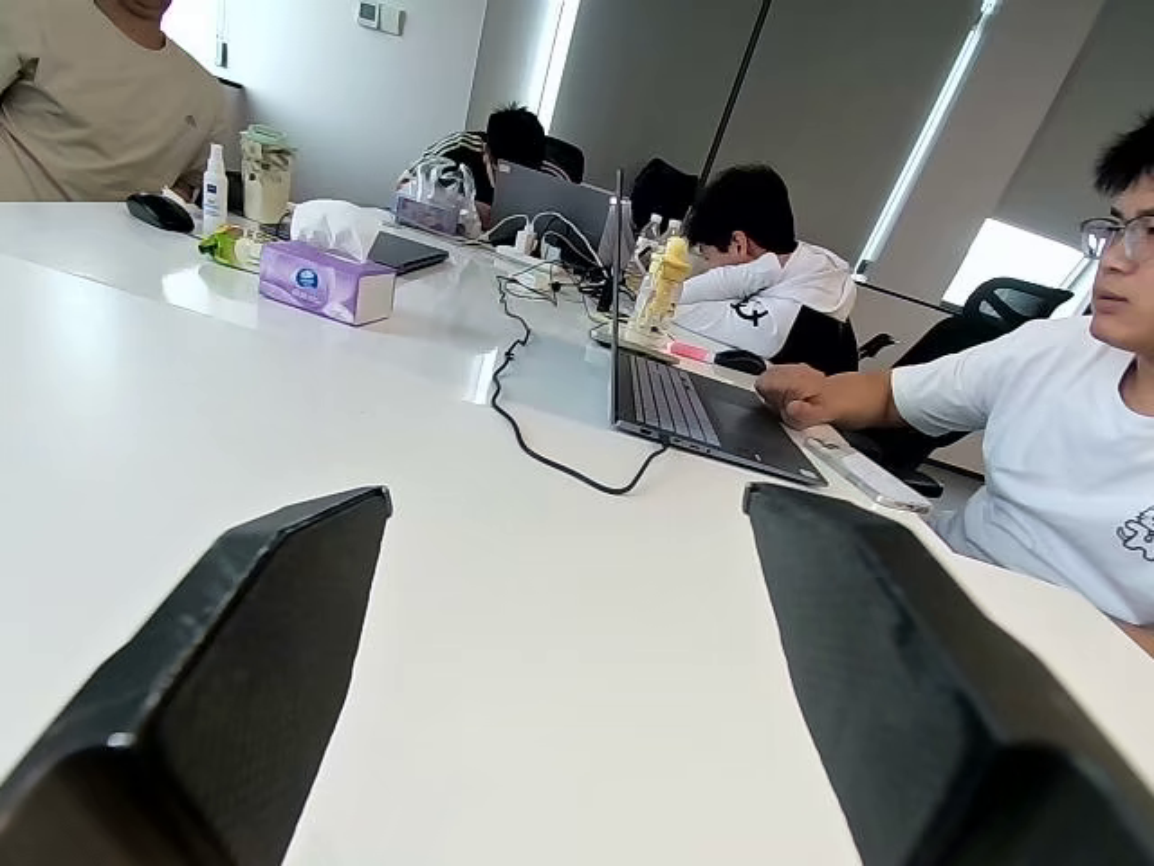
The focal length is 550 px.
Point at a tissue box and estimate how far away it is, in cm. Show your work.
Location: (307, 278)
Edges: (318, 315), (335, 254)
Size in pixels = √((335 - 318)² + (315 - 254)²) = 63 px
Physical size ≈ 7.4 cm
Distance = focal length · physical size / size in pixels = 550 · 7.4 / 63 = 64.6 cm
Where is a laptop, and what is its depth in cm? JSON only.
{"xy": [695, 414], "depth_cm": 70.8}
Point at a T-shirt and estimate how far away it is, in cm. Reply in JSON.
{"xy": [1064, 506], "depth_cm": 72.7}
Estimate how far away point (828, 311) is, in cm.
132.7
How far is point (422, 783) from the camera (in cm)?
20.5
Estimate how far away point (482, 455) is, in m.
0.46
